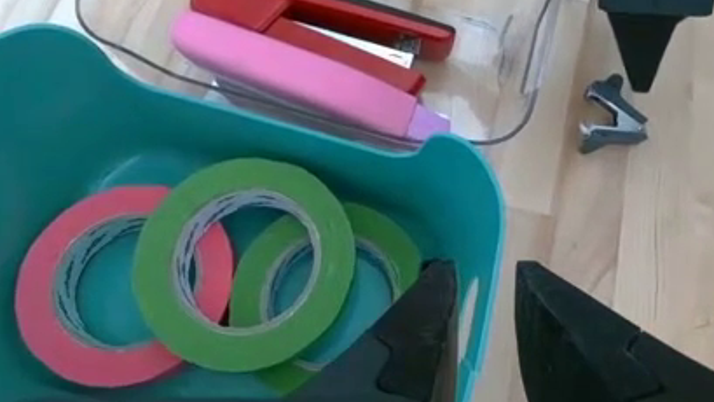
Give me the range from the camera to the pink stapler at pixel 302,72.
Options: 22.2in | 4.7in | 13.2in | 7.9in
13.2in
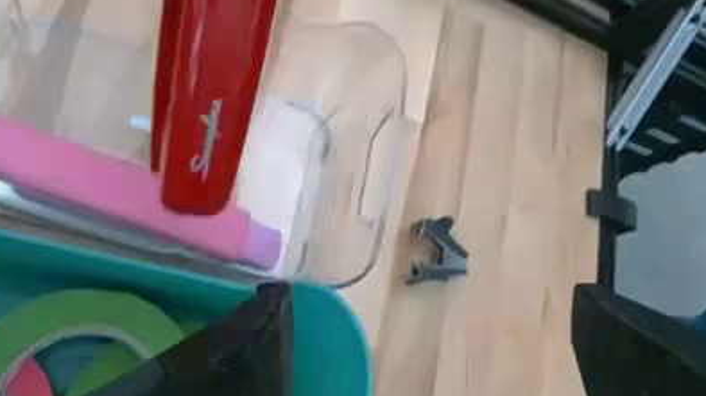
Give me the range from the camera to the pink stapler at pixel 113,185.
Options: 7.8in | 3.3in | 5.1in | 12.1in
12.1in
